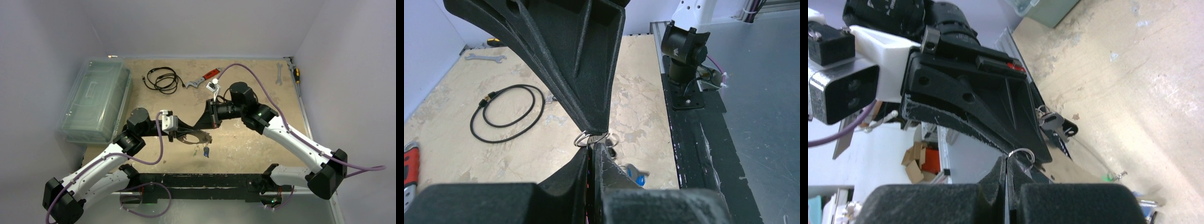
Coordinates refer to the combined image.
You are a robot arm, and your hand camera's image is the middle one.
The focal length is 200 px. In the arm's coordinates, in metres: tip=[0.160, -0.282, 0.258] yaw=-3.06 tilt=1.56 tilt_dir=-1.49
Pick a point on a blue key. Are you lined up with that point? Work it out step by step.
Blue key: pixel (636, 171)
Where the gripper would land if it went straight down: (594, 146)
Offset right in the image ≈ 0.031 m
Offset up in the image ≈ 0.087 m, after correcting for the viewing angle (in raw pixels, the point is below the landing spot)
Image right, in the arm's axes = (cos(yaw), sin(yaw)) = (cos(-3.06), sin(-3.06)) = (-0.997, -0.082)
Image up, in the arm's axes = (-sin(yaw), cos(yaw)) = (0.082, -0.997)
Move = offset right × image right + offset up × image up = 0.031 × (-0.997, -0.082) + 0.087 × (0.082, -0.997) = (-0.024, -0.089) m
Goal = tip + move = (0.160, -0.282) + (-0.024, -0.089) = (0.136, -0.371) m
Length of the move = √((-0.024)² + (-0.089)²) = 0.092 m
Lined up (within 0.02 m)? 0.092 ≥ 0.02, so no
